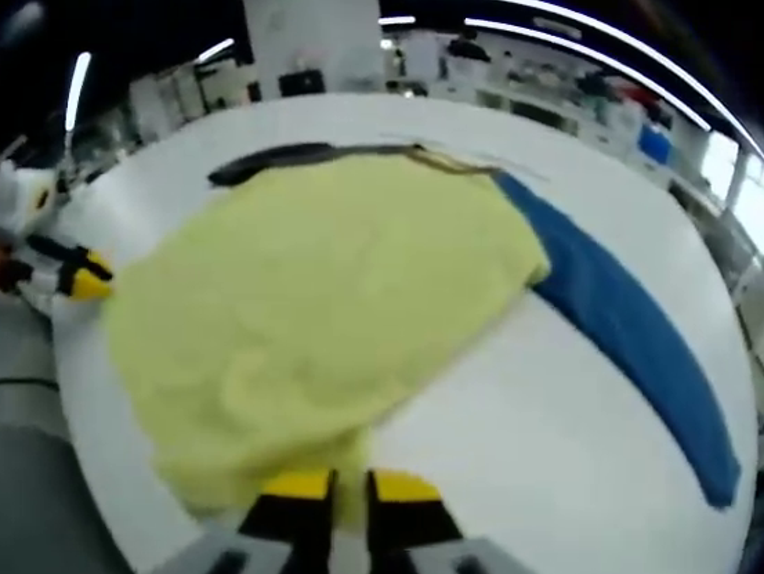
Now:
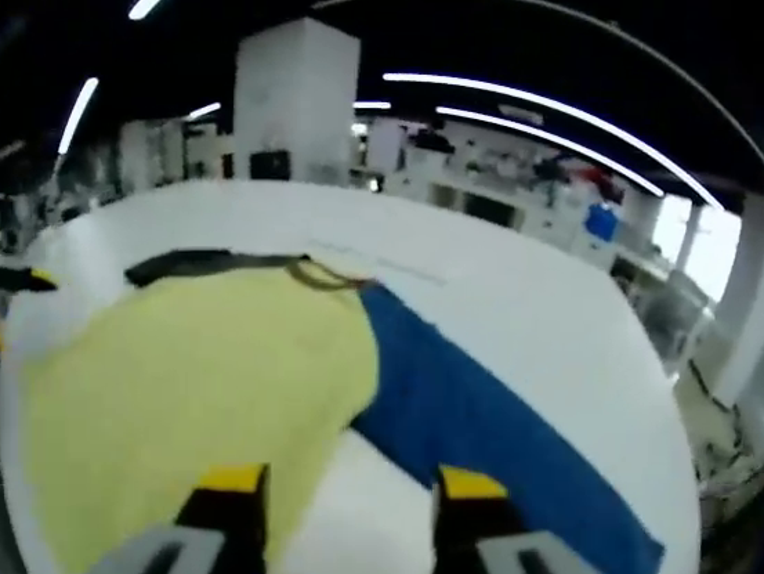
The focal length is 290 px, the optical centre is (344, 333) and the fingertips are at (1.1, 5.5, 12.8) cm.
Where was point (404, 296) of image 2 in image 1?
[531, 187]
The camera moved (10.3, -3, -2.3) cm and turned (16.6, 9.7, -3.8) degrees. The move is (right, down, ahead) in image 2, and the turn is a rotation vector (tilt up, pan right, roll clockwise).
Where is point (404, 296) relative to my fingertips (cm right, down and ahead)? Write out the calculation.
In image 1: (531, 187)
Lens distortion: too large to triangulate
Depth ≈ 36.2 cm
Right of the camera = (x - centre x) * depth / focal length = (404 - 344) * 36.2 / 290 = 7.5 cm
Down from the camera = (y - centre y) * depth / focal length = (296 - 333) * 36.2 / 290 = -4.6 cm
From the fingertips = (right, down, depth) - fingertips = (7.5, -4.6, 36.2) - (1.1, 5.5, 12.8) = (6.4, -10.1, 23.4) cm
Between the fingers? no
